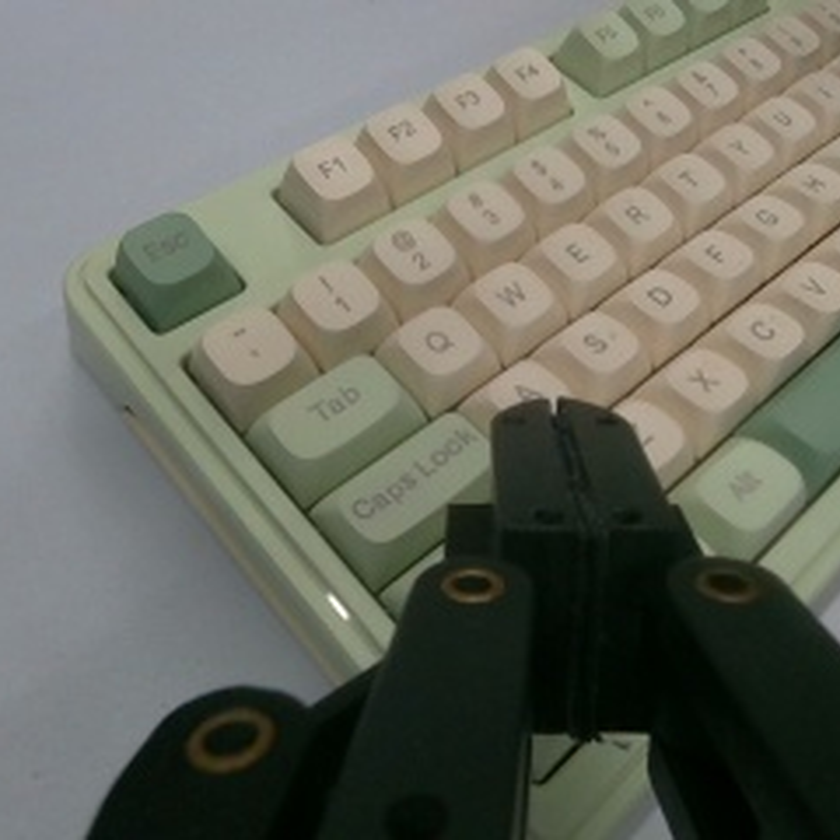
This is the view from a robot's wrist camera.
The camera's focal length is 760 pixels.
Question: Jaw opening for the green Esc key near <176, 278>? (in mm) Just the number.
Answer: 18

